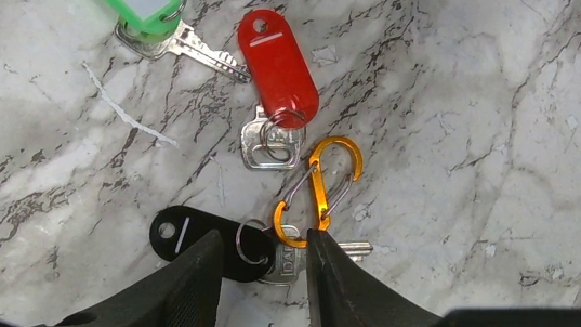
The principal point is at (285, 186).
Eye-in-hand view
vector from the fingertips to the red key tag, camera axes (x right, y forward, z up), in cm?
(0.9, 1.9, 5.4)
